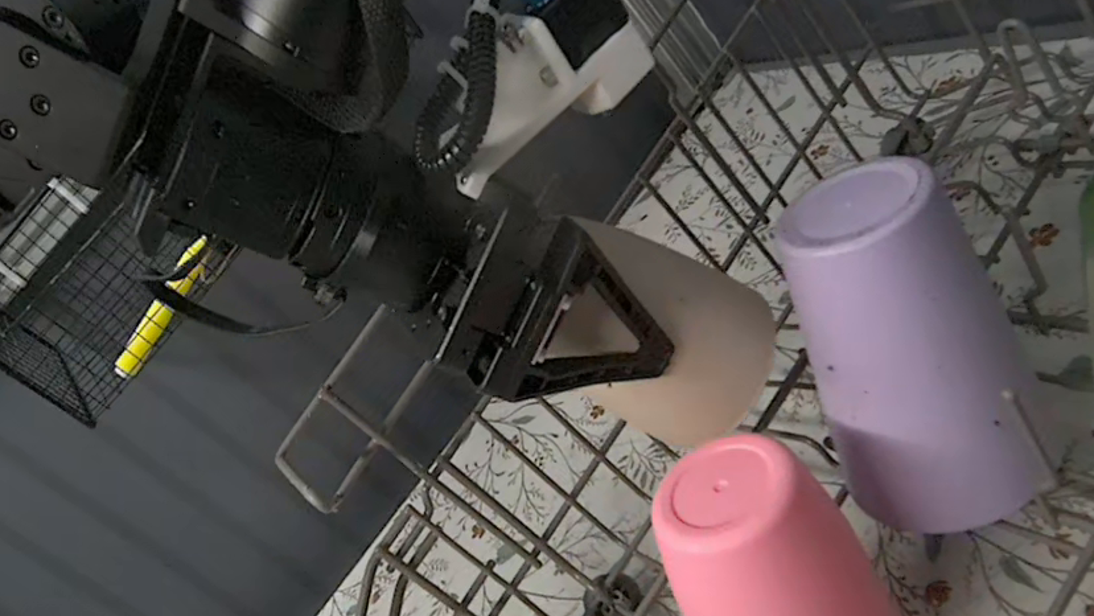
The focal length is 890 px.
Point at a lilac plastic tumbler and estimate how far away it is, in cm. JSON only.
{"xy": [888, 283], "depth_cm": 32.1}
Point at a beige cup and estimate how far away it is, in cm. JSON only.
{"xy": [720, 327], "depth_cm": 37.3}
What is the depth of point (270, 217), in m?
0.302
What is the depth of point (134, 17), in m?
0.300
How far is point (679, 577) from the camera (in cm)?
33.4
